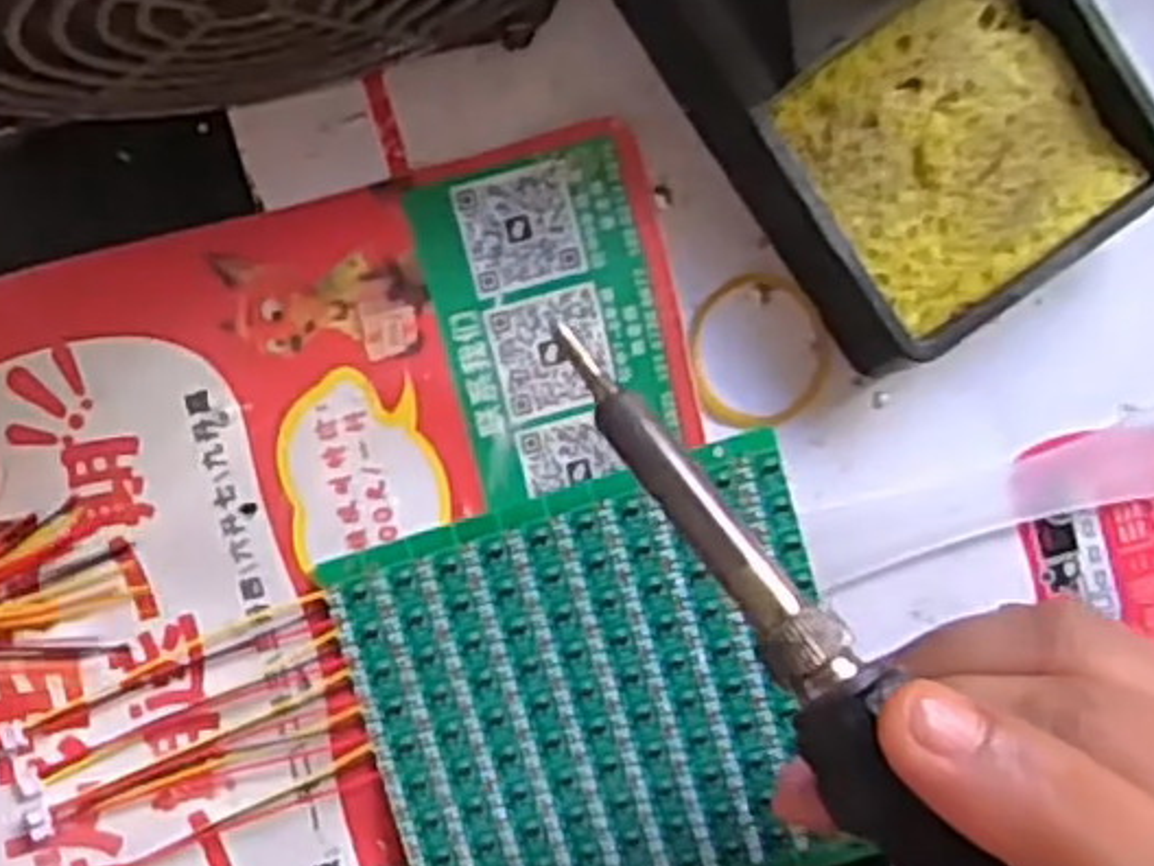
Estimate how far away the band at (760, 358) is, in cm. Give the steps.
Edges: (760, 270), (760, 426)
True span ≈ 3.3 cm
Span in pixels = 426 - 270 = 156 px
Focal length ≈ 1320 px
Depth = focal length * true span / span in pixels = 1320 * 3.3 / 156 = 27.9 cm
